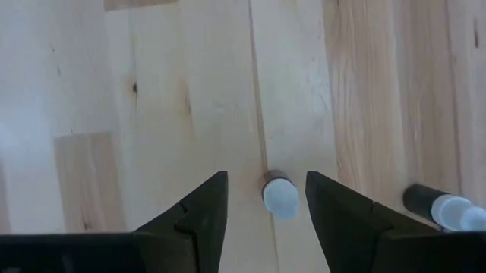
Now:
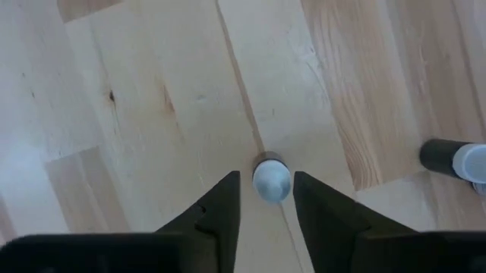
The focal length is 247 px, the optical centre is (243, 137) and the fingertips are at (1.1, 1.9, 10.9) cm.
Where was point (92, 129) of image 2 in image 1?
[108, 114]
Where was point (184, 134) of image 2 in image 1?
[196, 137]
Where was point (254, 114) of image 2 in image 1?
[264, 131]
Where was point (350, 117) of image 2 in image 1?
[349, 151]
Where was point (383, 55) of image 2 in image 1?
[387, 102]
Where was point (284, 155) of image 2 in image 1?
[288, 175]
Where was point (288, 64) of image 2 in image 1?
[304, 93]
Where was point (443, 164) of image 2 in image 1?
[422, 208]
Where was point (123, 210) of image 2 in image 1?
[121, 199]
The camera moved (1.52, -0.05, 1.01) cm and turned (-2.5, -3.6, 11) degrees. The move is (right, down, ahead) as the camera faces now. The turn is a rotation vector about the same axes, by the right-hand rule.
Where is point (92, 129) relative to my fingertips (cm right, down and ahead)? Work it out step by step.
Match in image 1: (108, 114)
Lens distortion: small
Corrected for the turn = (108, 114) rotated by (2.5, 3.6, -11) degrees = (124, 128)
Disparity in x = 124 - 92 = 32 px
Pixels from centre = 124 - 243 = -119 px
Depth = (focal length × move right - pixels from centre × move ahead) / disparity = (247 × 1.52 - (-119) × 1.01) / 32 = (375.44 - (-120.19)) / 32 = 495.63 / 32 = 15.5 cm
Right of the camera = (x - centre x) × depth / focal length = (92 - 243) × 15.5 / 247 = -9.5 cm
Down from the camera = (y - centre y) × depth / focal length = (129 - 137) × 15.5 / 247 = -0.5 cm
Offset = (right, down, depth) - fingertips = (-9.5, -0.5, 15.5) - (1.1, 1.9, 10.9) = (-10.6, -2.4, 4.6) cm
Would closing now pinch that exact spot? no
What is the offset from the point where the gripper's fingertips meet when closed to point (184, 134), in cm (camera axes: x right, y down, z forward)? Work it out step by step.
Match in image 1: (196, 137)
Lens distortion: small
Corrected for the turn = (196, 137) rotated by (2.5, 3.6, -11) degrees = (212, 134)
Disparity in x = 212 - 184 = 28 px
Pixels from centre = 212 - 243 = -31 px
Depth = (focal length × move right - pixels from centre × move ahead) / disparity = (247 × 1.52 - (-31) × 1.01) / 28 = (375.44 - (-31.31)) / 28 = 406.75 / 28 = 14.5 cm
Right of the camera = (x - centre x) × depth / focal length = (184 - 243) × 14.5 / 247 = -3.5 cm
Down from the camera = (y - centre y) × depth / focal length = (134 - 137) × 14.5 / 247 = -0.2 cm
Offset = (right, down, depth) - fingertips = (-3.5, -0.2, 14.5) - (1.1, 1.9, 10.9) = (-4.6, -2.1, 3.6) cm
Would closing now pinch that exact spot? no
